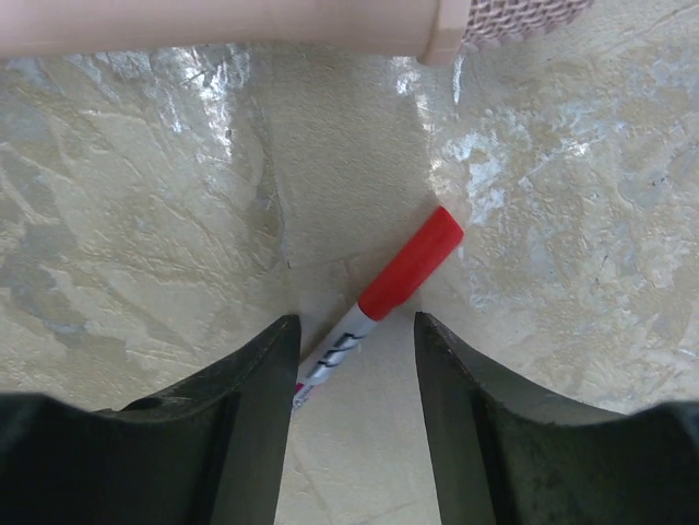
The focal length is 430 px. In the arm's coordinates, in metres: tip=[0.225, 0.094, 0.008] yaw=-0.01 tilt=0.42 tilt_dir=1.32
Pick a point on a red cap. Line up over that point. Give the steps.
Red cap: pixel (440, 234)
Where the gripper would land: (354, 320)
Gap right in the image ≈ 0.027 m
Gap up in the image ≈ 0.032 m
Image right, in the arm's axes = (cos(yaw), sin(yaw)) = (cos(-0.01), sin(-0.01)) = (1.000, -0.010)
Image up, in the arm's axes = (-sin(yaw), cos(yaw)) = (0.010, 1.000)
Move = gap right × image right + gap up × image up = 0.027 × (1.000, -0.010) + 0.032 × (0.010, 1.000) = (0.027, 0.032) m
Target = tip + move = (0.225, 0.094) + (0.027, 0.032) = (0.252, 0.126) m
Length of the move = √(0.027² + 0.032²) = 0.042 m
Lined up already (within 0.02 m)? 0.042 ≥ 0.02, so no
